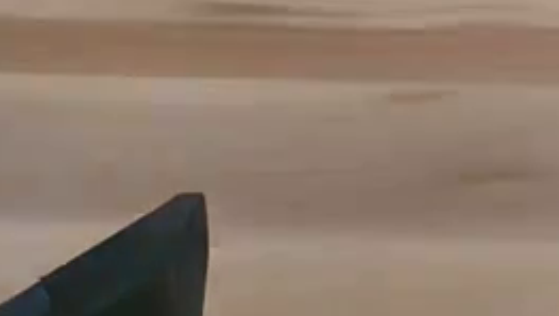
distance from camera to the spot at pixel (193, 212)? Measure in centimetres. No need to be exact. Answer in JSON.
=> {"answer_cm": 10}
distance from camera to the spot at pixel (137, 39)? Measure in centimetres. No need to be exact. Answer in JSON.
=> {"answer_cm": 22}
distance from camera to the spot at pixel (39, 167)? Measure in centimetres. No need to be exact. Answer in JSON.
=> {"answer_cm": 23}
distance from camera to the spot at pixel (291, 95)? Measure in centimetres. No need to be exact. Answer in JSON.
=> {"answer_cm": 21}
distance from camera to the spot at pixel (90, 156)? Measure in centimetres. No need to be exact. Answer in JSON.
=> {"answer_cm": 22}
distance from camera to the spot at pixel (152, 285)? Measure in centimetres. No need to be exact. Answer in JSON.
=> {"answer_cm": 8}
